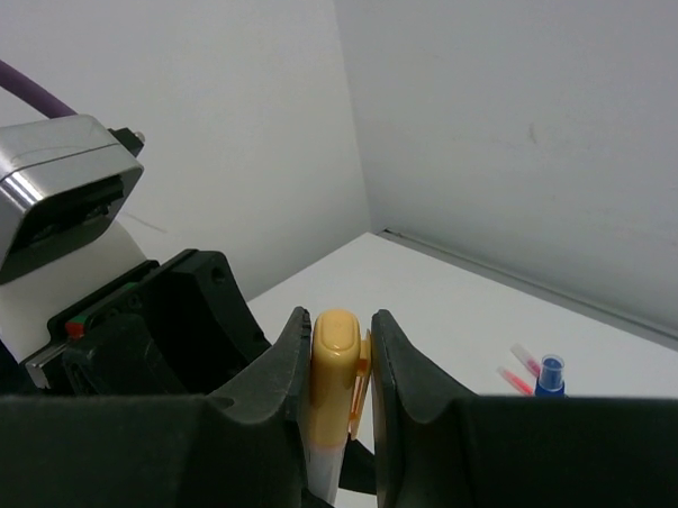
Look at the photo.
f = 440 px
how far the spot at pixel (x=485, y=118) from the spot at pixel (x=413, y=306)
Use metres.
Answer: approx 0.294 metres
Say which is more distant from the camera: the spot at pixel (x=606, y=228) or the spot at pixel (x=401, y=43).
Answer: That's the spot at pixel (x=401, y=43).
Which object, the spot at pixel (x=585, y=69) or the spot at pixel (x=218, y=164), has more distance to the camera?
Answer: It would be the spot at pixel (x=218, y=164).
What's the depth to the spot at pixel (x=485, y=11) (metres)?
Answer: The camera is 0.569 metres from the spot at pixel (x=485, y=11).
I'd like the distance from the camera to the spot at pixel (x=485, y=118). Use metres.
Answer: The depth is 0.640 metres.
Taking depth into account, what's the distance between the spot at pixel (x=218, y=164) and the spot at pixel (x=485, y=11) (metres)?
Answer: Best guess: 0.455 metres.
